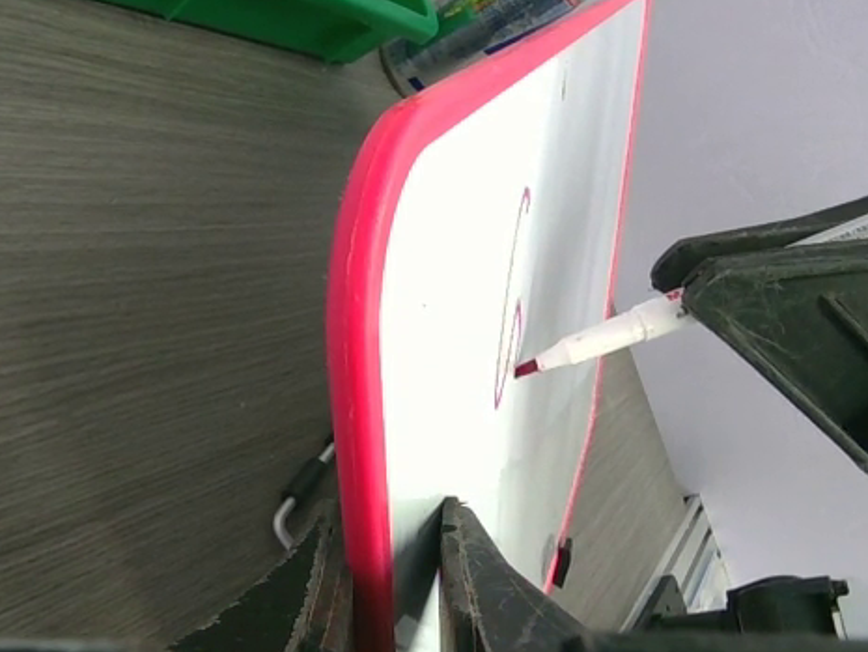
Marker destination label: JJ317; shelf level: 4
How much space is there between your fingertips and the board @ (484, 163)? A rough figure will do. Around 7 centimetres.
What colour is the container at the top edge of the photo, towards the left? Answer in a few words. Bright green
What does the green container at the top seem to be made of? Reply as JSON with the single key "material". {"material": "plastic"}
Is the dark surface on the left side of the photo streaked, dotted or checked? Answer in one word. Streaked
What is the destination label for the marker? JJ317
